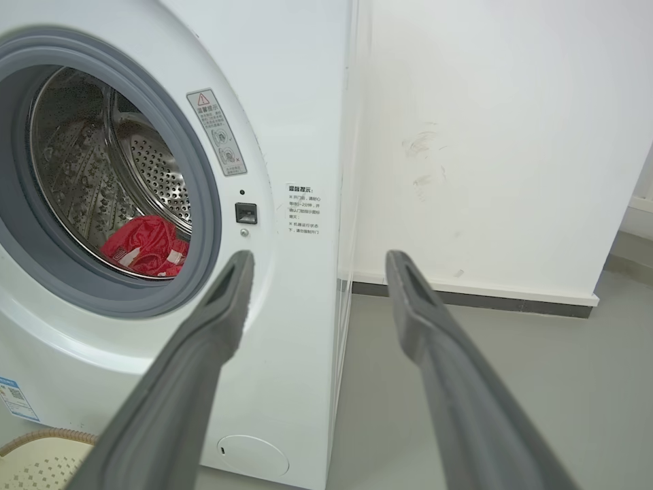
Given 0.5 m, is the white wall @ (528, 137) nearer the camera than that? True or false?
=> False.
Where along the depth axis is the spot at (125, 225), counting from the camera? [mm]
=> 619 mm.
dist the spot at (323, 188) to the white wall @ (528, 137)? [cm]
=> 72 cm.
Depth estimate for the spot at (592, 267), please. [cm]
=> 91 cm.
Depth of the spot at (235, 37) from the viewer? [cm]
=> 26 cm.
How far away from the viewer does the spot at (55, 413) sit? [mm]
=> 565 mm.
